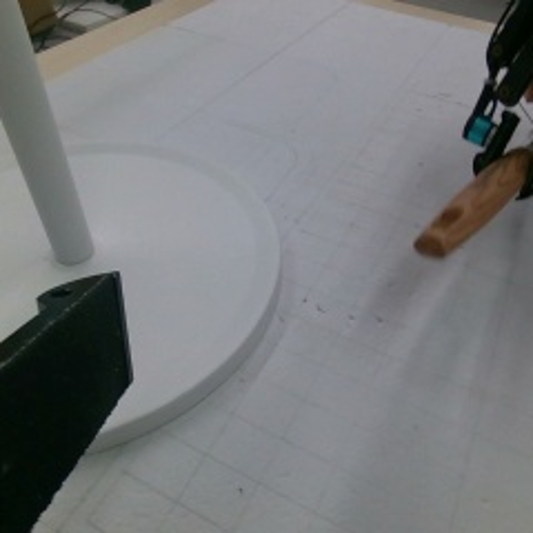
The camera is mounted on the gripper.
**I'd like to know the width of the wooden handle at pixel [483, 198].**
~2.1cm

